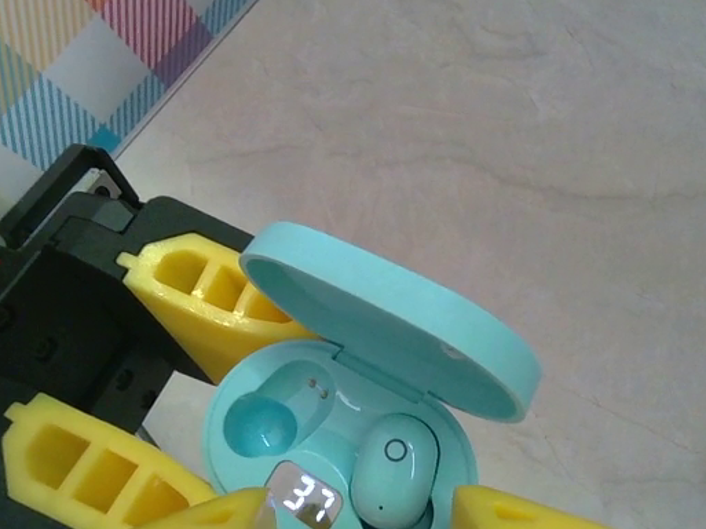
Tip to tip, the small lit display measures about 0.6 in.
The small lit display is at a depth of 4.1 in.
